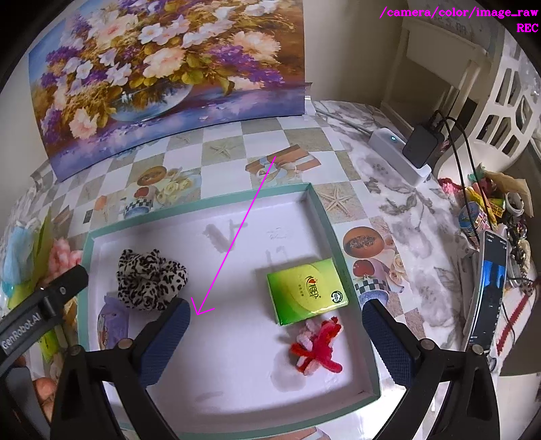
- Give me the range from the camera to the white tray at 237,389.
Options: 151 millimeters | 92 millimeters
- 151 millimeters
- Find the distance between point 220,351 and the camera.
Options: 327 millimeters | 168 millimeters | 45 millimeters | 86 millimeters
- 168 millimeters
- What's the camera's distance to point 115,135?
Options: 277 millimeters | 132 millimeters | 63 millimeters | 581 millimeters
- 277 millimeters
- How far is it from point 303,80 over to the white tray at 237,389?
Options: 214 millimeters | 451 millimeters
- 451 millimeters
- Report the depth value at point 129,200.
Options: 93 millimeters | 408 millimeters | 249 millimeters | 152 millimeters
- 249 millimeters
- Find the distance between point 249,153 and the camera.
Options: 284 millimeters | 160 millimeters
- 284 millimeters
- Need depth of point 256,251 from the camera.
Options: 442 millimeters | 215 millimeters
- 215 millimeters
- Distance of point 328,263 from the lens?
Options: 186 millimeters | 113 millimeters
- 186 millimeters
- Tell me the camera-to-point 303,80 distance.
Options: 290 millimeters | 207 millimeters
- 290 millimeters
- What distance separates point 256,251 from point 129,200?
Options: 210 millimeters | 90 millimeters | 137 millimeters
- 210 millimeters
